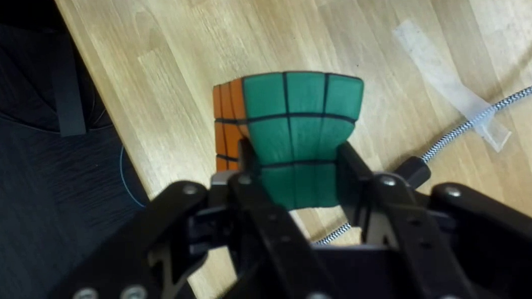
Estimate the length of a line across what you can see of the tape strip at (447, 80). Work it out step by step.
Real size ≈ 12.9 cm
Edges: (397, 27), (505, 142)
Size in pixels = √((505 - 397)² + (142 - 27)²) = 158 px
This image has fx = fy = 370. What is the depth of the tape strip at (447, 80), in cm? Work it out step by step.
Distance = focal length · real size / size in pixels = 370 · 12.9 / 158 = 30.2 cm
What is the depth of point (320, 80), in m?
0.155
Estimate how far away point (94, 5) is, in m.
0.271
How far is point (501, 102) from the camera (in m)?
0.286
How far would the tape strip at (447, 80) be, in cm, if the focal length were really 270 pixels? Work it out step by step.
Distance = focal length · real size / size in pixels = 270 · 12.9 / 158 = 22.0 cm
